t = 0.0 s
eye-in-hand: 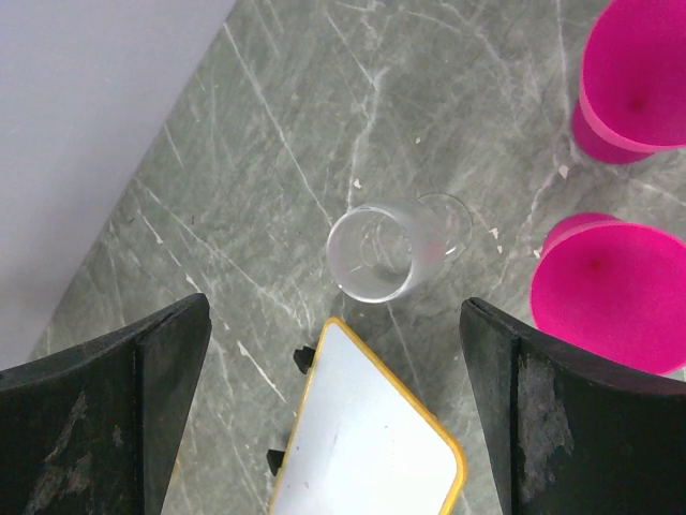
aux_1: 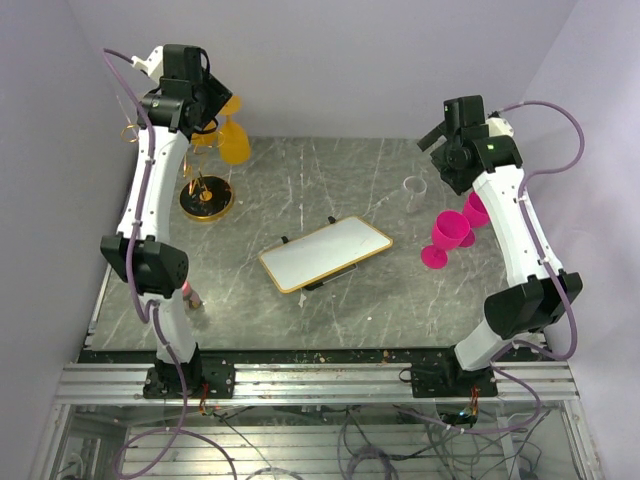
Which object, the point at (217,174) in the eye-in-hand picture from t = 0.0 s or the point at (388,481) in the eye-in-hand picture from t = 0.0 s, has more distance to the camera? Of the point at (217,174) in the eye-in-hand picture from t = 0.0 s and the point at (388,481) in the eye-in-hand picture from t = 0.0 s, the one sitting further away is the point at (217,174) in the eye-in-hand picture from t = 0.0 s.
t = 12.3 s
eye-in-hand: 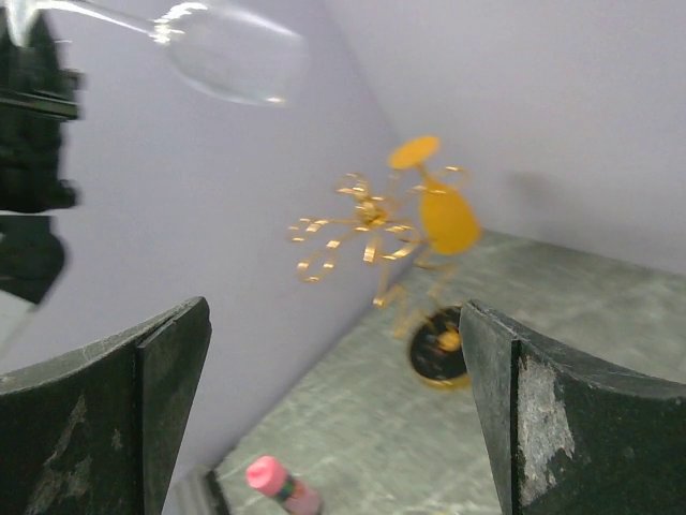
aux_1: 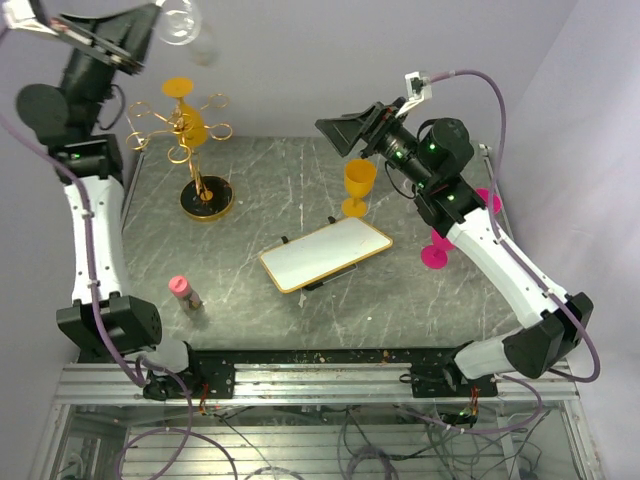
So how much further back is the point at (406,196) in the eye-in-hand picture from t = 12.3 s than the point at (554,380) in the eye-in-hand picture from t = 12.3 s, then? Compared with the point at (554,380) in the eye-in-hand picture from t = 12.3 s, the point at (406,196) in the eye-in-hand picture from t = 12.3 s is farther from the lens by 820 millimeters.
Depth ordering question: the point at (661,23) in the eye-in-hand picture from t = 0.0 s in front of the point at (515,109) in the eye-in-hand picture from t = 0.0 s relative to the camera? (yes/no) yes
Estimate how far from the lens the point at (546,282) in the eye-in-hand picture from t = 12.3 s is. Relative to the camera, the point at (546,282) in the eye-in-hand picture from t = 12.3 s sits at a depth of 696 millimeters.
